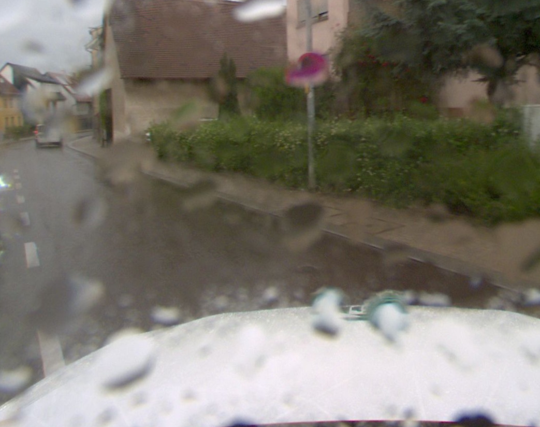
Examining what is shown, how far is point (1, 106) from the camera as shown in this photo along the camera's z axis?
69608mm

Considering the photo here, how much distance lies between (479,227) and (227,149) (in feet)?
29.8

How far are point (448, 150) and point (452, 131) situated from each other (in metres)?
0.28

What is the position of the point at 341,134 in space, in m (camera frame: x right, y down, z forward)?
(1.37, -1.43, 9.25)

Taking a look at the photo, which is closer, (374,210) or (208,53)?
(374,210)

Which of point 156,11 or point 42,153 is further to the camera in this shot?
point 42,153

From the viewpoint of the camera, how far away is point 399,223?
8031mm

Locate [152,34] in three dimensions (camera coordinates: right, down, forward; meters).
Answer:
(-6.63, -10.20, 29.13)

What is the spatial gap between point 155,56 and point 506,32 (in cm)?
2431

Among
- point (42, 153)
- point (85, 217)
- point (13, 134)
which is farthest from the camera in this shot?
point (13, 134)

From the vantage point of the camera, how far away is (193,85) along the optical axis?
29.4 meters

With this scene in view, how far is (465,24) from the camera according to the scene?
7559mm

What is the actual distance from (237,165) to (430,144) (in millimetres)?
7503

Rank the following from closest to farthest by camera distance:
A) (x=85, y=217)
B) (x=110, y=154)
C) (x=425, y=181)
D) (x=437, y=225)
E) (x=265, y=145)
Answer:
(x=437, y=225), (x=425, y=181), (x=85, y=217), (x=265, y=145), (x=110, y=154)

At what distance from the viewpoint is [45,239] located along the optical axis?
778cm

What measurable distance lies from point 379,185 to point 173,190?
1239cm

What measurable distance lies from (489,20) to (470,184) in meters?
3.35

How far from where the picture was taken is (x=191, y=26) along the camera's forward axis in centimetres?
3094

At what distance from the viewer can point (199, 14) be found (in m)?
31.5

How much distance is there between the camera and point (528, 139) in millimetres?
6694

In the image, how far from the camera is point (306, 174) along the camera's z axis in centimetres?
1060

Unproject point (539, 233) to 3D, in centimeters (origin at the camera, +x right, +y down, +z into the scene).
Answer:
(314, 27, 557)

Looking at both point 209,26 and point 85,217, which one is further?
point 209,26
